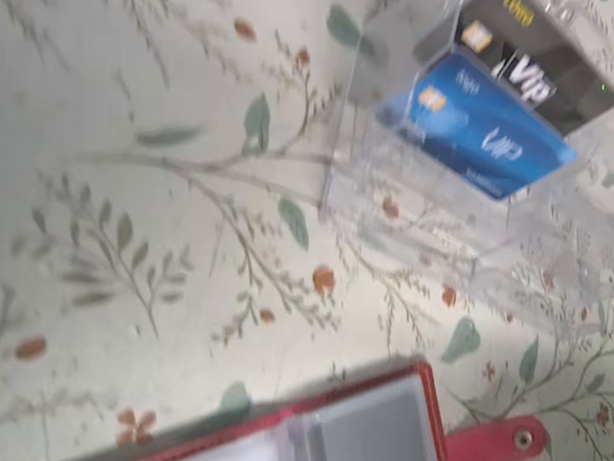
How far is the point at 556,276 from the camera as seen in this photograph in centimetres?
33.0

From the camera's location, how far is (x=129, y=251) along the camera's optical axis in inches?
8.27

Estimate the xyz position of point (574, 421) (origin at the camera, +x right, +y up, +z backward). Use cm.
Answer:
(17.5, -11.9, -31.4)

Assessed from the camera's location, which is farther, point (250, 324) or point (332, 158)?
point (332, 158)

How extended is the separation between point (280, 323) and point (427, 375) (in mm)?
78

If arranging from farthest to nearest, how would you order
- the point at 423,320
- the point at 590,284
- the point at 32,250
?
the point at 590,284, the point at 423,320, the point at 32,250

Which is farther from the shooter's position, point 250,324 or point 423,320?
point 423,320

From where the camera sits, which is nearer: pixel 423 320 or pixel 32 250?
pixel 32 250

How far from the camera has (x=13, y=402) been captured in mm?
186

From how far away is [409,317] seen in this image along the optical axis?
0.265 m

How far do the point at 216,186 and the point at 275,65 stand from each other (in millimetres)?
61

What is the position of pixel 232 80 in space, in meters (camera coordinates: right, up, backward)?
(-0.027, 0.058, -0.242)

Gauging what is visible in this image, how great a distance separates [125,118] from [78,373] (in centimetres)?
8.4

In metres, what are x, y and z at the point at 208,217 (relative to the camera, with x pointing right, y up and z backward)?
(-0.034, 0.004, -0.226)

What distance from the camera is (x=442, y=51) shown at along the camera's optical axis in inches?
8.27

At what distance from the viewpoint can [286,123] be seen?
0.822ft

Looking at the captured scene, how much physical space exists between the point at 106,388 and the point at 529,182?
199mm

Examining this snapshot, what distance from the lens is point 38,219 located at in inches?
7.85

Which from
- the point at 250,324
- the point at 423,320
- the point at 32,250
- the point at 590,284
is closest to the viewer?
the point at 32,250

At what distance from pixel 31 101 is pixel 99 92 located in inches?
0.80

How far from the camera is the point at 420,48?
0.747ft

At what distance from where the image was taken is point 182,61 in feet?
0.765

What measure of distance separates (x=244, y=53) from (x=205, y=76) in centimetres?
2.1
